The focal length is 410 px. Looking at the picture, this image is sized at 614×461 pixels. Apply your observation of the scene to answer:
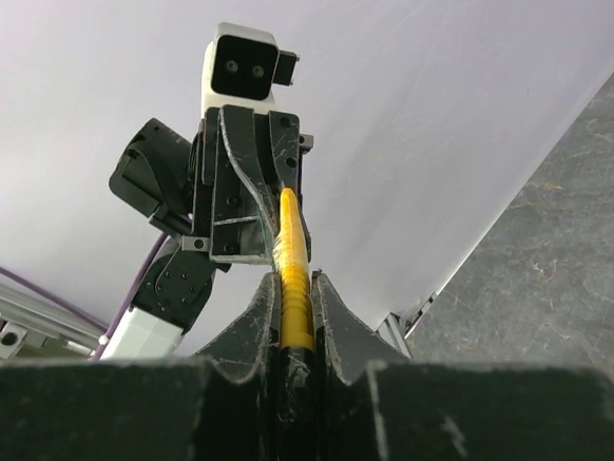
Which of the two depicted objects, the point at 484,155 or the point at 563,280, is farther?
the point at 484,155

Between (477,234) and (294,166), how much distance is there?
0.533 meters

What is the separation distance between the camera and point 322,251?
72.0cm

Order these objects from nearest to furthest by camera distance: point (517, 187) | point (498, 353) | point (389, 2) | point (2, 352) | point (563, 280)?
point (563, 280)
point (498, 353)
point (389, 2)
point (517, 187)
point (2, 352)

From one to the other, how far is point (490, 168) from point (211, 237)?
22.70 inches

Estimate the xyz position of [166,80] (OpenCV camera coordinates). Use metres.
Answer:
(-0.204, -0.217, 0.593)

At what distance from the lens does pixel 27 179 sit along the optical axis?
633 mm

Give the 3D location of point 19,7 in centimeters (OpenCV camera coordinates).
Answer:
(-38.4, -29.8, 54.4)

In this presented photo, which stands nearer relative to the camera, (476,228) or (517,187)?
(517,187)

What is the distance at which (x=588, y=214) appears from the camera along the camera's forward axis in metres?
0.488

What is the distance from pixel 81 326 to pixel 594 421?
818mm

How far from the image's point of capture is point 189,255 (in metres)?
0.334

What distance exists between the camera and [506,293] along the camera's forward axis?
542 millimetres

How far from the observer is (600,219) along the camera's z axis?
47.0 cm

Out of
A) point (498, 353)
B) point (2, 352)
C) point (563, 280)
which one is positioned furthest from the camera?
point (2, 352)

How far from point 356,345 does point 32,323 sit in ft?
2.617

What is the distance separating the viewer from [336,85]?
2.028ft

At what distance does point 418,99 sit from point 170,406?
66.1 centimetres

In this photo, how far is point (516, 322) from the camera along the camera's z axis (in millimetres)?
506

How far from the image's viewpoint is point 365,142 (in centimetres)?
65.3

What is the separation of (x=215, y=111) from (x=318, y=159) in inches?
16.00

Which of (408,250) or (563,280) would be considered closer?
(563,280)

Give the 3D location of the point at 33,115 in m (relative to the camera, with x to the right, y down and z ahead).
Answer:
(-0.402, -0.169, 0.598)
